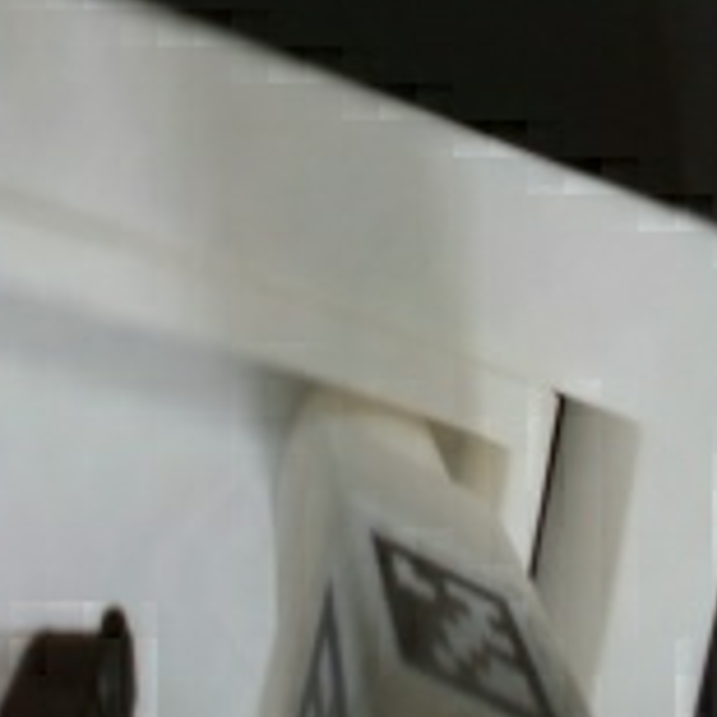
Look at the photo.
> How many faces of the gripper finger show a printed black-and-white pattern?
Two faces show a printed pattern, one of them only partly in view.
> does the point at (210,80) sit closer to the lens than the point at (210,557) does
yes
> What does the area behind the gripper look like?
It is a pale, whitish panel with a raised frame, like part of a door or cabinet.
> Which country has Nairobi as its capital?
Nairobi is the capital of Kenya.
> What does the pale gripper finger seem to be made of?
Plastic, by the look of it
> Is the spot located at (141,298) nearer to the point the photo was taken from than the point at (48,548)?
yes
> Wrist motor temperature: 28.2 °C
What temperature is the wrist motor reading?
The wrist motor is reading 28.2 °C.
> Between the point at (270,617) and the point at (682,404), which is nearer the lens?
the point at (682,404)
